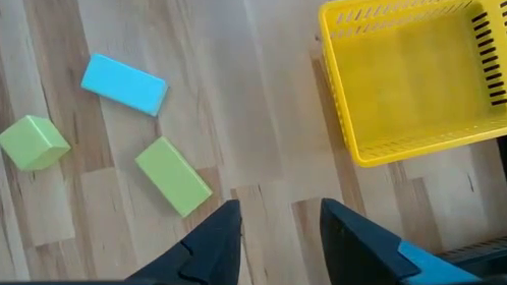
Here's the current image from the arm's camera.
If a pan meant to centre the green block near (177, 180) went the right way but far too far, which edge of the view would the green block near (177, 180) drift toward, left or right? Answer: right
Which has less clearance from the photo's bottom edge, the blue block near (116, 80) or the green block near (177, 180)? Answer: the green block
